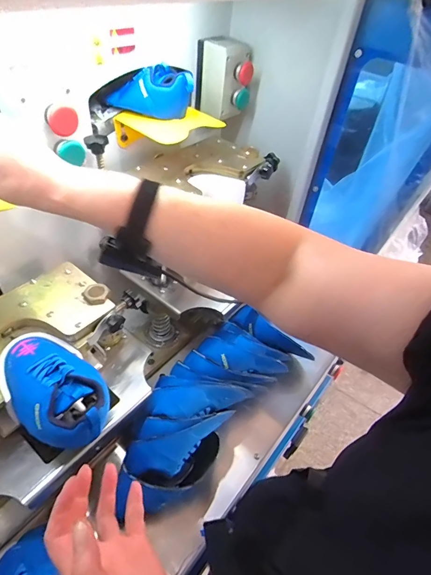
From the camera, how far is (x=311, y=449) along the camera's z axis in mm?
1478

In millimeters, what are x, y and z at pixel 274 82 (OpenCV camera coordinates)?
(117, -409, 700)

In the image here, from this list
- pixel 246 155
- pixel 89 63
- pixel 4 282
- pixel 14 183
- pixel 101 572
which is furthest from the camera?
pixel 246 155

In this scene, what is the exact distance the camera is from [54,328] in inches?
20.02

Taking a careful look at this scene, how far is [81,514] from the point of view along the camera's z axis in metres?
0.34

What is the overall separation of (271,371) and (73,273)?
40.7cm

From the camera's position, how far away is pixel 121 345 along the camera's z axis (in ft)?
2.02

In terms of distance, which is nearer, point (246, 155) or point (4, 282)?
point (4, 282)

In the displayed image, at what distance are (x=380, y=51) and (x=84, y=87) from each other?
0.47 metres

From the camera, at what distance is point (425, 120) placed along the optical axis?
0.57m

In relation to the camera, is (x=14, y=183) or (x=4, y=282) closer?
(x=14, y=183)

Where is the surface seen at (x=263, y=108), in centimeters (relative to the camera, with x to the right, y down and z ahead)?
(10.3, -38.4, 75.6)

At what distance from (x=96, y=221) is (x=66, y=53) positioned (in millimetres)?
313

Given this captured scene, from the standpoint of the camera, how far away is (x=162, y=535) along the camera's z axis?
32.97 inches

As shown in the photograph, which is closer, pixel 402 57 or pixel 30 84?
pixel 30 84

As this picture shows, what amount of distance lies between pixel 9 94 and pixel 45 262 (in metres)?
0.27

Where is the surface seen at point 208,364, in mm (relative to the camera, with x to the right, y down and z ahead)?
(-12, 140, 640)

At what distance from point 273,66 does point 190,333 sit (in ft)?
1.86

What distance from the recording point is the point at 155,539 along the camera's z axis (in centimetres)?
82.8

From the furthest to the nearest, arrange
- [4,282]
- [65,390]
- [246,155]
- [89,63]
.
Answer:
[246,155]
[4,282]
[89,63]
[65,390]

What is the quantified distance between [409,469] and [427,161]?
0.52 meters

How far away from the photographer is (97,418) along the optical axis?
39.4 cm

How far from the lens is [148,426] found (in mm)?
551
